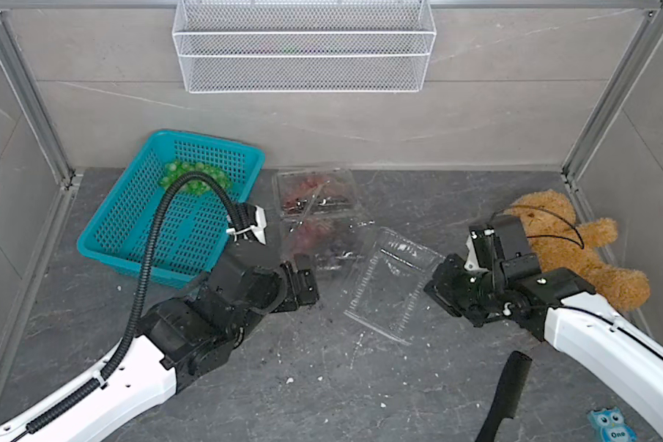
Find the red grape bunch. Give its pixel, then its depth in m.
(320, 196), 1.084 m
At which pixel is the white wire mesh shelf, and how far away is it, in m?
(338, 29), 0.938 m
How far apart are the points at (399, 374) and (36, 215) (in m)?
0.852
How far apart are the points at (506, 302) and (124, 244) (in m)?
0.756
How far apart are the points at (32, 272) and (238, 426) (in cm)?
56.5
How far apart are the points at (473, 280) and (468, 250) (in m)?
0.377
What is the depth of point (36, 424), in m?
0.435
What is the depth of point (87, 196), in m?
1.190
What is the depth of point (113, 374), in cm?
49.0
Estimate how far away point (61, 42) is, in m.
1.017
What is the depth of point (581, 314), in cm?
56.3
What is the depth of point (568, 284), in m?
0.605
